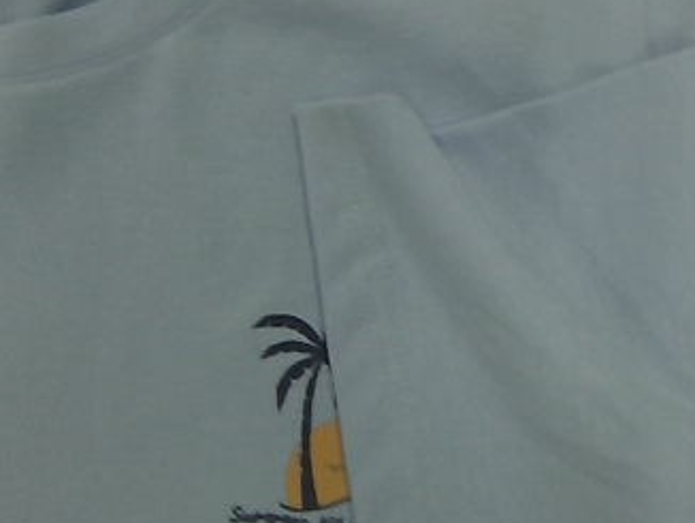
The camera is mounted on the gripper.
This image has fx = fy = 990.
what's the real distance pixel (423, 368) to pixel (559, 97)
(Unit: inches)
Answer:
3.6 in.
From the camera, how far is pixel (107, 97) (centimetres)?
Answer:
31.1 cm.
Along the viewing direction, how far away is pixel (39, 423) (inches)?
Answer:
12.3 in.
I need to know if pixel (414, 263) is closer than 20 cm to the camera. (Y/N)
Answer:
N.
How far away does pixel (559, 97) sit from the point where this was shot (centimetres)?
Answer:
29.2 cm.
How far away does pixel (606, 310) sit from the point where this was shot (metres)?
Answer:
0.290 m.
